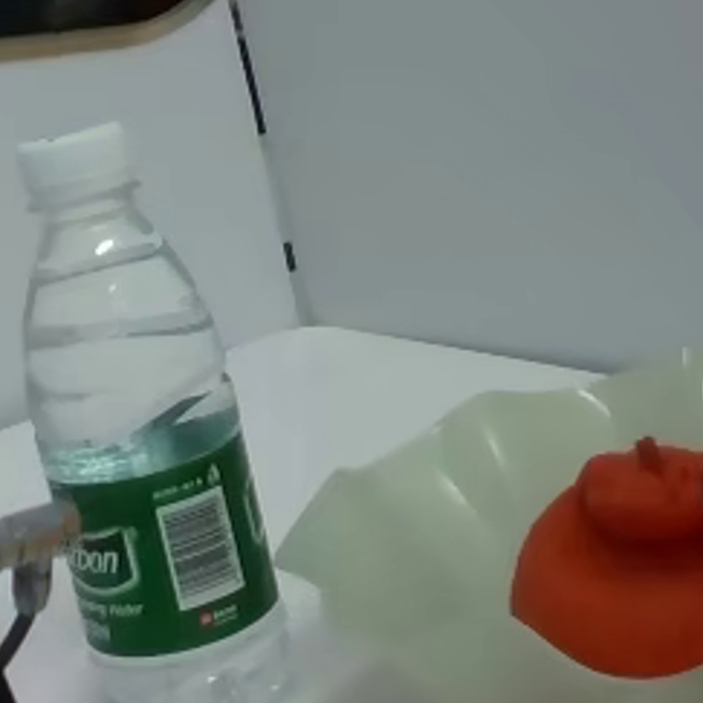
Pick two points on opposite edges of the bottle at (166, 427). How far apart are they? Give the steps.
Real size ~ 5.8 cm
Edge pixels: (42, 459), (235, 410)
Size in the image = sqrt((235 - 42)**2 + (459 - 410)**2) = 199 px
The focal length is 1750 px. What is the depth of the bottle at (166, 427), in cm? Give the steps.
Depth = focal length * real size / size in the image = 1750 * 5.8 / 199 = 51.0 cm
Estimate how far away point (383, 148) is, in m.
0.884
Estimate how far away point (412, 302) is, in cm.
89.8
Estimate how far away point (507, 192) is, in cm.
80.7
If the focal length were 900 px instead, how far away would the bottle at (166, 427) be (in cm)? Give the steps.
Depth = focal length * real size / size in the image = 900 * 5.8 / 199 = 26.2 cm
